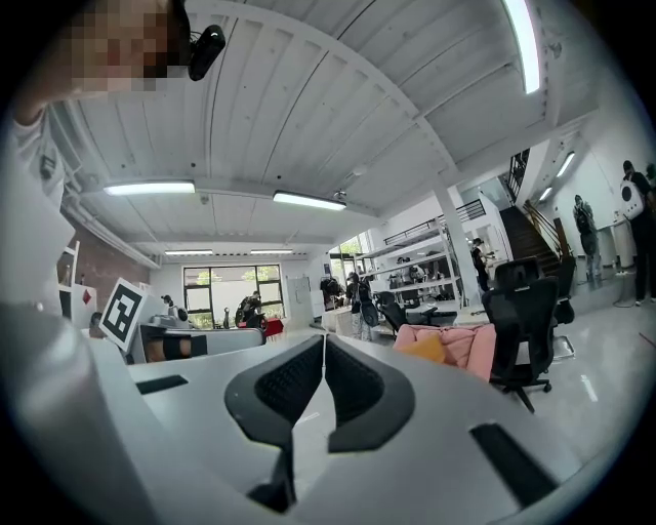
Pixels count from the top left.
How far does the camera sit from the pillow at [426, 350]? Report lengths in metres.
About 0.723 metres
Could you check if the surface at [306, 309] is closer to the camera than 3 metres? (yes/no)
No
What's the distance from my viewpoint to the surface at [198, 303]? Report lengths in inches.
About 171.3 inches
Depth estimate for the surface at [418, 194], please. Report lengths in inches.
About 105.3 inches
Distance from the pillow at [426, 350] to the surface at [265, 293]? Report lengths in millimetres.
About 5536 millimetres
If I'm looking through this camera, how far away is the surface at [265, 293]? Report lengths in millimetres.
About 5418 millimetres
